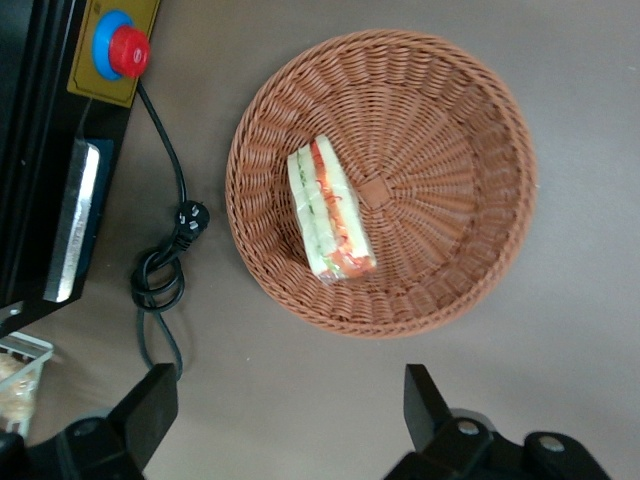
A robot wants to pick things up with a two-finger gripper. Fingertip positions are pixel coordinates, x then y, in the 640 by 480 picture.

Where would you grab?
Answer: [[143, 240], [193, 262]]

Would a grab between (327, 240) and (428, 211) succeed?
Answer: No

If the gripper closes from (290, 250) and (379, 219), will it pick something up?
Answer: Yes

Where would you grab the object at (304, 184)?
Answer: [[296, 253], [371, 211]]

